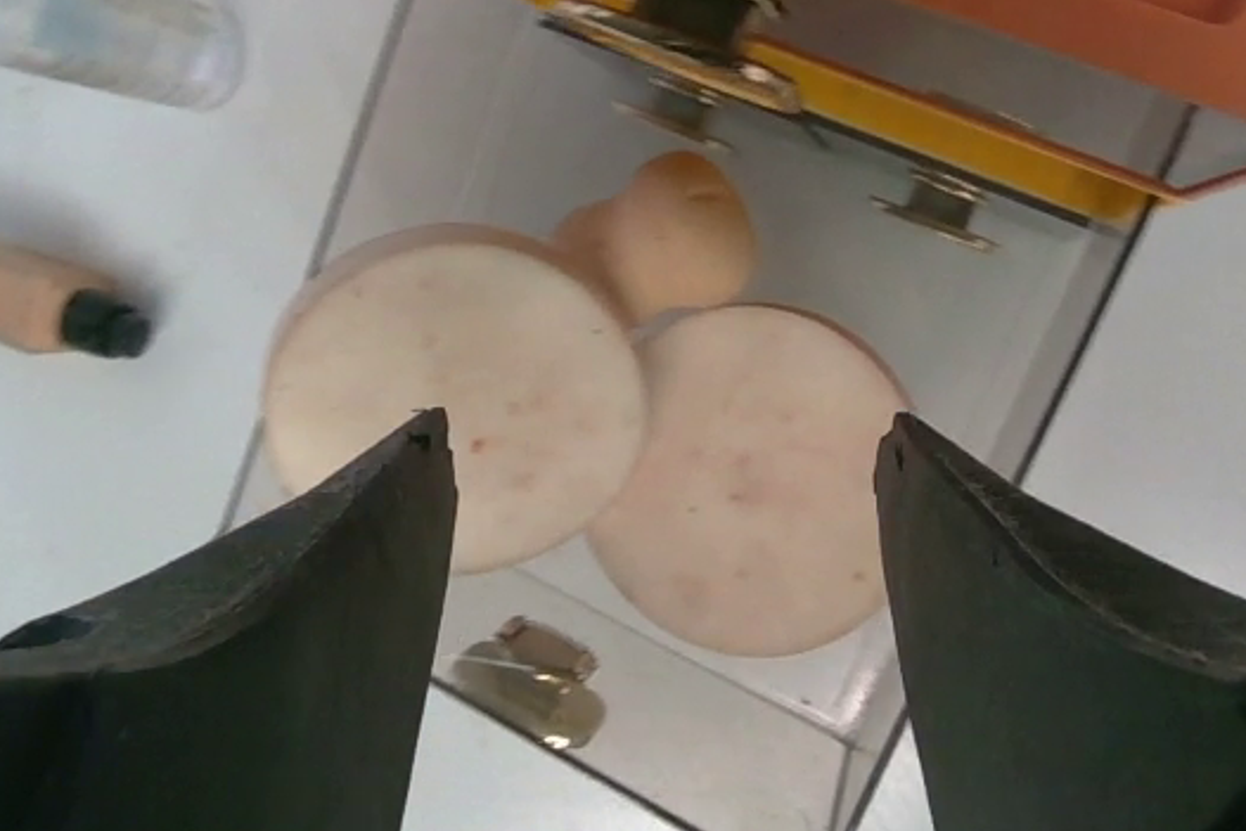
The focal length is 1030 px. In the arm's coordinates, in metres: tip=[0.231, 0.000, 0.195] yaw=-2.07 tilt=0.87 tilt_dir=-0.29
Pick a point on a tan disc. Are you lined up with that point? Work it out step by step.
Tan disc: pixel (733, 538)
Going straight down, the gripper lands at: (768, 362)
Gap right in the image ≈ -0.009 m
Gap up in the image ≈ -0.045 m
Image right, in the arm's axes = (cos(yaw), sin(yaw)) = (cos(-2.07), sin(-2.07)) = (-0.479, -0.878)
Image up, in the arm's axes = (-sin(yaw), cos(yaw)) = (0.878, -0.479)
Move = gap right × image right + gap up × image up = -0.009 × (-0.479, -0.878) + (-0.045) × (0.878, -0.479) = (-0.035, 0.029) m
Goal = tip + move = (0.231, 0.000) + (-0.035, 0.029) = (0.196, 0.029) m
Distance to move = √((-0.035)² + 0.029²) = 0.045 m
Lined up (within 0.02 m)? 0.045 ≥ 0.02, so no
